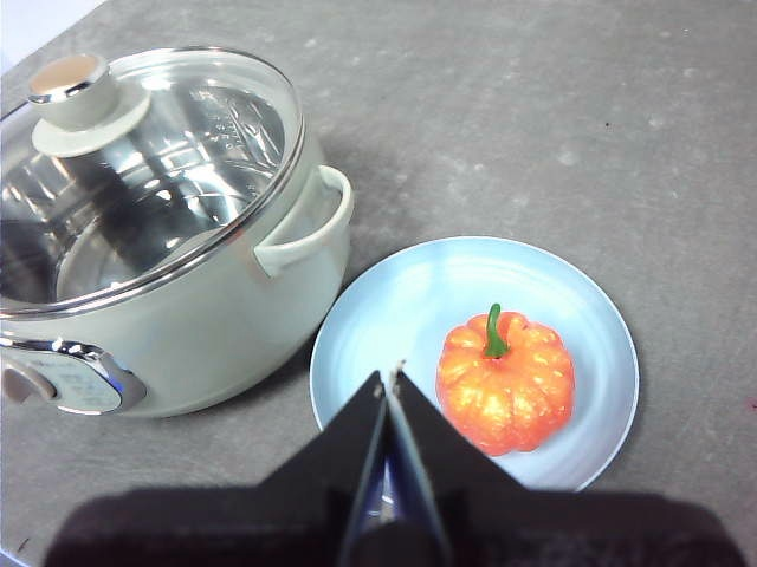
width (the pumpkin) - 7 centimeters
camera-nearest of the plate and the steamer - The steamer
the pumpkin distance from lens - 28 centimeters
